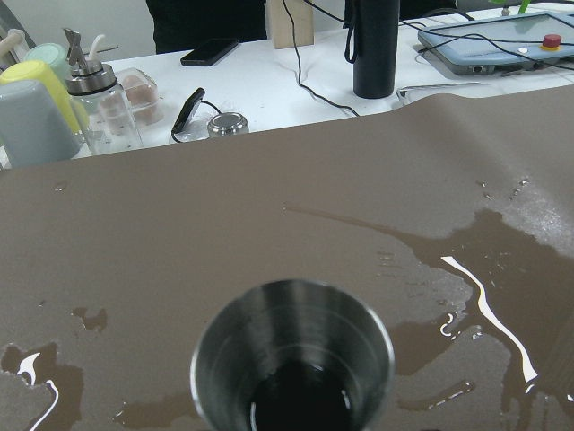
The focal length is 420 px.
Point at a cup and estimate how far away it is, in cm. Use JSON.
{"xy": [294, 359], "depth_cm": 13.0}
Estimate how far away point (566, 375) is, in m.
0.206
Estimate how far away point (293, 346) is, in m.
0.127
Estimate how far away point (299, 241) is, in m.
0.300
